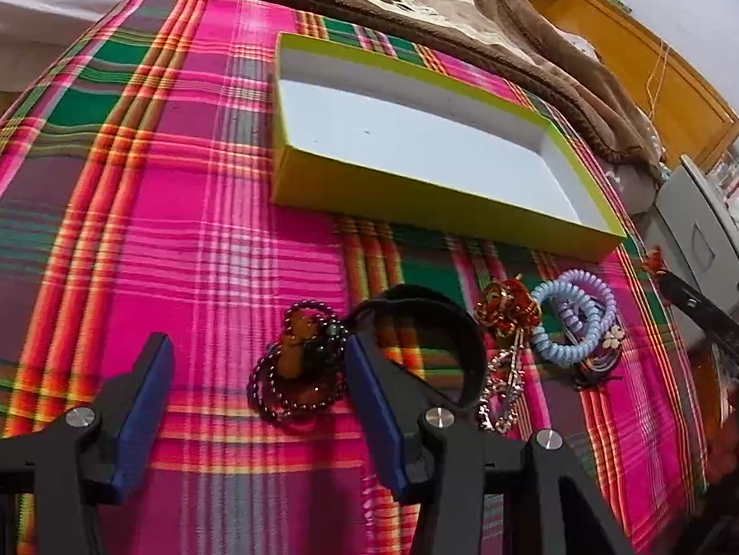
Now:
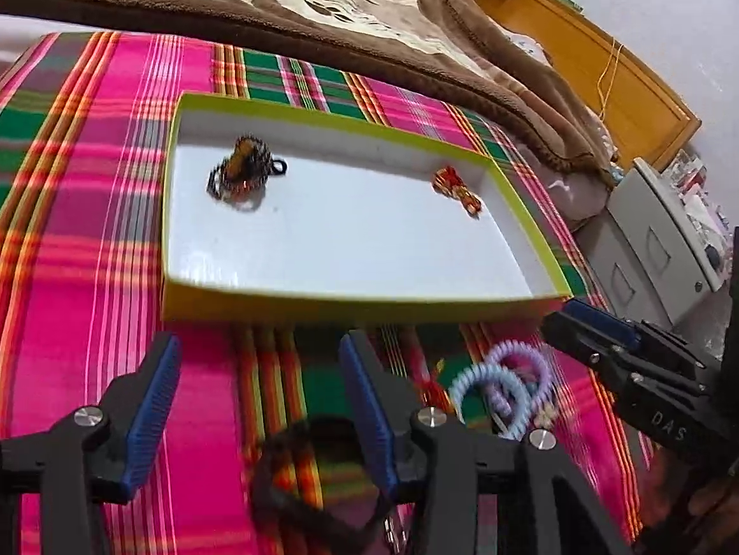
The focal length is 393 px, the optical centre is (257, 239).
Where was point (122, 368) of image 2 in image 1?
[237, 236]
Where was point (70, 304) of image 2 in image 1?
[184, 183]
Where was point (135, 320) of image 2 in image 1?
[247, 200]
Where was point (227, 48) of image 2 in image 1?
[308, 14]
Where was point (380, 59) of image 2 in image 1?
[442, 40]
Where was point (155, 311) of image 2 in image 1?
[266, 195]
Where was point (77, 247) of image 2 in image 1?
[189, 143]
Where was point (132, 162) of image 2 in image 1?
[235, 87]
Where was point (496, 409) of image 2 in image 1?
[568, 324]
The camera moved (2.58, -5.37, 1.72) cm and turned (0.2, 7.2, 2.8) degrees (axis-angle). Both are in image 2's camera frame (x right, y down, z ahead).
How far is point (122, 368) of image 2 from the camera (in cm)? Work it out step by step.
Match in image 1: (237, 236)
Lens distortion: too large to triangulate
Estimated depth ≈ 15.1 cm
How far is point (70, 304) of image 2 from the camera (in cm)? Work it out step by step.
Match in image 1: (184, 183)
Lens distortion: too large to triangulate
Estimated depth ≈ 16.3 cm
